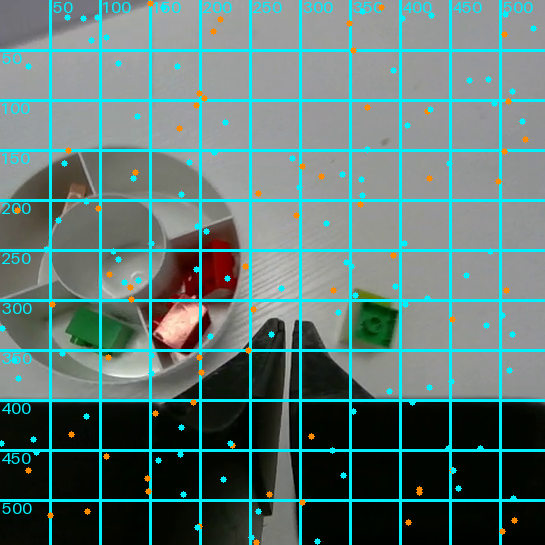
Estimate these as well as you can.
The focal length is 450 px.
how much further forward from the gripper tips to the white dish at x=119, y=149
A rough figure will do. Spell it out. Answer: sixteen centimetres
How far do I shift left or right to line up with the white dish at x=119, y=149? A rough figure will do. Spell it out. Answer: left eleven centimetres
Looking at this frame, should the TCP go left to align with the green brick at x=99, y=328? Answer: yep
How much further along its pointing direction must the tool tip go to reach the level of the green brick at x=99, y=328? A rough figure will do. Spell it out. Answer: seven centimetres
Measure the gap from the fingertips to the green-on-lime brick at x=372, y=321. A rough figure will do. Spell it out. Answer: twenty centimetres
